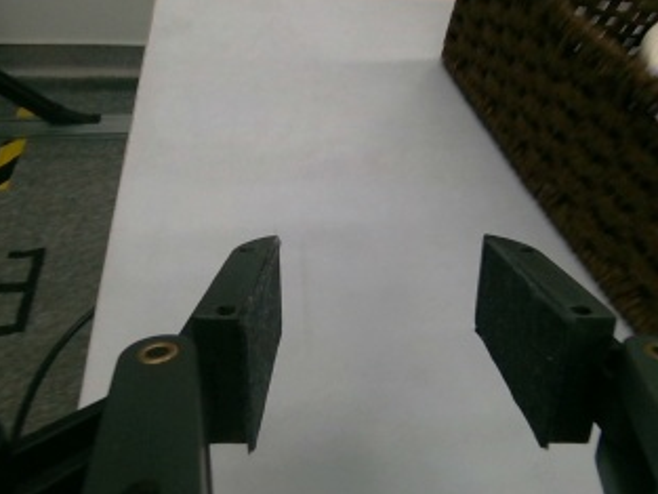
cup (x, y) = Not in this picture
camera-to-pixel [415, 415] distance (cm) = 14
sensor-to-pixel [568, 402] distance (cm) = 7
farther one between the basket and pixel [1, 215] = pixel [1, 215]
